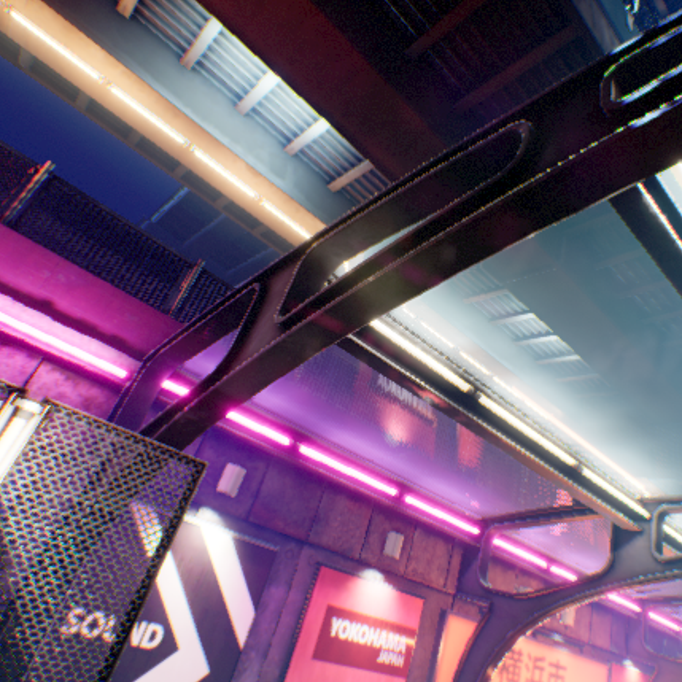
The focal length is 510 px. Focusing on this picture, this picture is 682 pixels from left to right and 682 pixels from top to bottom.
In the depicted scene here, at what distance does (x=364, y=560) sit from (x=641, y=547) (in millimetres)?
4717

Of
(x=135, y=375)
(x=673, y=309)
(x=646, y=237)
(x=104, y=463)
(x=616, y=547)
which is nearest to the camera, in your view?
(x=646, y=237)

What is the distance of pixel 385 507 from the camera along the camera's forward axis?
1002cm

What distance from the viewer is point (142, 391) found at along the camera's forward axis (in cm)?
669

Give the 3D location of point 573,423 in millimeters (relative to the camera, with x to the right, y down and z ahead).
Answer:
(11291, 3977, 23687)

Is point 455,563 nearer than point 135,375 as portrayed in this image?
No

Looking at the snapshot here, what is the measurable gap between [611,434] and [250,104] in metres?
19.9

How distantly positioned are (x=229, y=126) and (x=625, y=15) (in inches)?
421

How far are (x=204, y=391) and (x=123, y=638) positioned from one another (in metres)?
1.94

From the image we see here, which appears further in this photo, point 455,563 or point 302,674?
point 455,563

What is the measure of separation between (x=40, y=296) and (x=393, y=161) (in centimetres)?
869

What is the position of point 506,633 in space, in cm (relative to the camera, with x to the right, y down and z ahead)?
(291, 505, 880)

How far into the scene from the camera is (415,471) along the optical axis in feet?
35.1

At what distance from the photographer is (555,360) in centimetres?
2138

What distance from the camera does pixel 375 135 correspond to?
40.3ft

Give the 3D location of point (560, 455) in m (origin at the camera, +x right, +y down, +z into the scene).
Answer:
(2.92, 1.50, 6.50)

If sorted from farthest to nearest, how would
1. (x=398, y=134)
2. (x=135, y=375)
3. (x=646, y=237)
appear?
(x=398, y=134) > (x=135, y=375) > (x=646, y=237)

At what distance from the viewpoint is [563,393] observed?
76.1 ft

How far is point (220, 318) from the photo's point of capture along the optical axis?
5.67 meters

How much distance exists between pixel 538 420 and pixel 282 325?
23.5 m

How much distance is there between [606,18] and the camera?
34.1ft

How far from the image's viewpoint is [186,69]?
558 inches

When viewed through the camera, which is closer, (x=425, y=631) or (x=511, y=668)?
(x=425, y=631)
